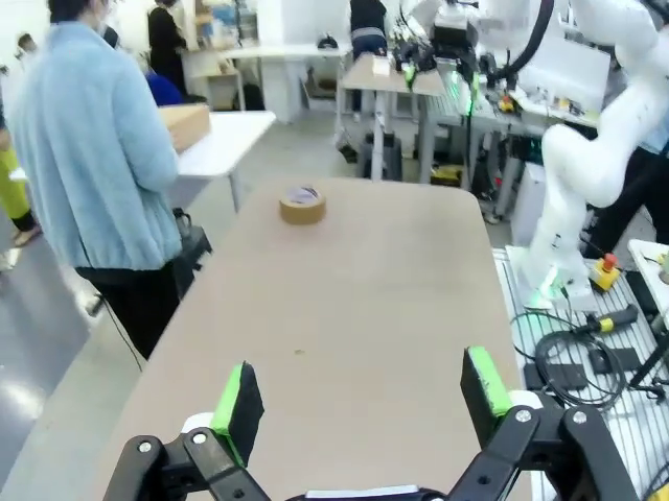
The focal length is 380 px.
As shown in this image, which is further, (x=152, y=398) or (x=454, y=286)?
(x=454, y=286)

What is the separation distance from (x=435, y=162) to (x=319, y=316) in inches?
101.15

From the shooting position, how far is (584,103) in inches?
74.25

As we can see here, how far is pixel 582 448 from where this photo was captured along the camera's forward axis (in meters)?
0.073

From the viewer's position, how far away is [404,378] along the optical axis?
54.2cm

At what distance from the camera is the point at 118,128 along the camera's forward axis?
631 mm

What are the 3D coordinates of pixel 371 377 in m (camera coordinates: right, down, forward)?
(0.058, 0.182, 0.545)

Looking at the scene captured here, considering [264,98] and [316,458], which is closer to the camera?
[316,458]

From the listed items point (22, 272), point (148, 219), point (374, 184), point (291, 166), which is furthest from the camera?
point (291, 166)

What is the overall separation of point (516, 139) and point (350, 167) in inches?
57.03

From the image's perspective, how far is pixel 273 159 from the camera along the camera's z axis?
11.028 ft

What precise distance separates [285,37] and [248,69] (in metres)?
0.605

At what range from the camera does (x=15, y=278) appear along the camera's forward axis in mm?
1946

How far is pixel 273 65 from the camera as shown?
3.905 meters

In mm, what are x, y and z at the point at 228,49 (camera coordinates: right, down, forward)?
(-1218, -2414, 3866)

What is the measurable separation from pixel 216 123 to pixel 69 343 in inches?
52.57

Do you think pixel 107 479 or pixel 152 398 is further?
pixel 152 398

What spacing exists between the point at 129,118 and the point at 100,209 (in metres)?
0.205

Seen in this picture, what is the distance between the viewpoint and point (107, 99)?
58.9 centimetres

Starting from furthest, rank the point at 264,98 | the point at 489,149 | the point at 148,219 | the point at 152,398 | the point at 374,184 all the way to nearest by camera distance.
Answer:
the point at 264,98
the point at 489,149
the point at 374,184
the point at 148,219
the point at 152,398

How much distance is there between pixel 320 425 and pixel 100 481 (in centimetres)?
32.8

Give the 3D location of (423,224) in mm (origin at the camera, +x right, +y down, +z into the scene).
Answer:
(211, -71, 858)

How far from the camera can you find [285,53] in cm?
331.6
